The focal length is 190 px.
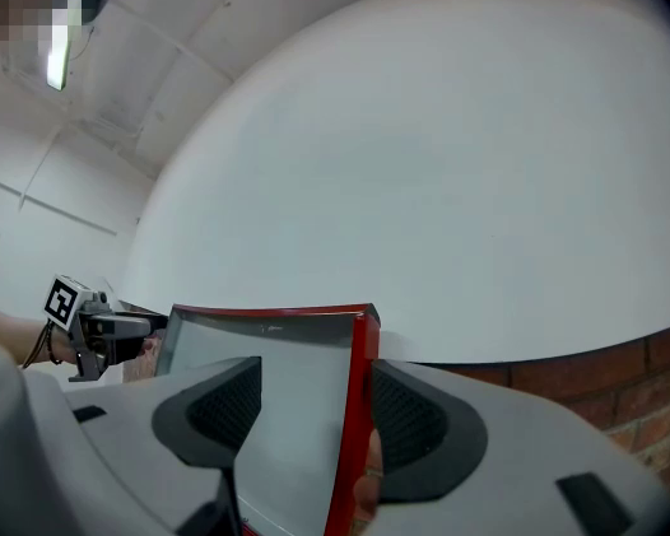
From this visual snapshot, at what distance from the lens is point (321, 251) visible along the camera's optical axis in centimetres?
18.1

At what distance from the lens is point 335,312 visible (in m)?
0.113

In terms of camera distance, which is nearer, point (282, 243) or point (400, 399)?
point (400, 399)

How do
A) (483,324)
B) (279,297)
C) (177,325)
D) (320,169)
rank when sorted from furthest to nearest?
(177,325), (320,169), (279,297), (483,324)

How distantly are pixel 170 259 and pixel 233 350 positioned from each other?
0.472 metres

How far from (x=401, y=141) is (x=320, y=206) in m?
0.109

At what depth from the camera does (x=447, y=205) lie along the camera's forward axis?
135 mm

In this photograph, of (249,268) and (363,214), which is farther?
(249,268)

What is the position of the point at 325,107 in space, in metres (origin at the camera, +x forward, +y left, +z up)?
(0.255, 0.011, 0.259)

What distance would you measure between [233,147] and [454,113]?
0.499 meters

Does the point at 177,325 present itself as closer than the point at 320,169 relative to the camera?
No

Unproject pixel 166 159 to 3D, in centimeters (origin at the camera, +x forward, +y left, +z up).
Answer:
(166.0, 206.1, 132.8)

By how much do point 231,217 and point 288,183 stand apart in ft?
0.428

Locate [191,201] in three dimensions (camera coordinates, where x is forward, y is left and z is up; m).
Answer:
(0.460, 0.419, 0.193)

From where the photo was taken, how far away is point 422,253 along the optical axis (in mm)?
137

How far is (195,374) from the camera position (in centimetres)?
6.1

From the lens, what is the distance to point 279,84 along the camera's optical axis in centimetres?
42.2

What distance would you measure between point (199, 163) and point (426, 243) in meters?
0.819

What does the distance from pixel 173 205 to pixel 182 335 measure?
62.2 cm

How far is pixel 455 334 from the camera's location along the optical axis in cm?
11.2

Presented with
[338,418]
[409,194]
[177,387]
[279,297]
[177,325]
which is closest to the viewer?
[177,387]

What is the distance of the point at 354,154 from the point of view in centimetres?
19.5

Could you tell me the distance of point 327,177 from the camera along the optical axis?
204 millimetres
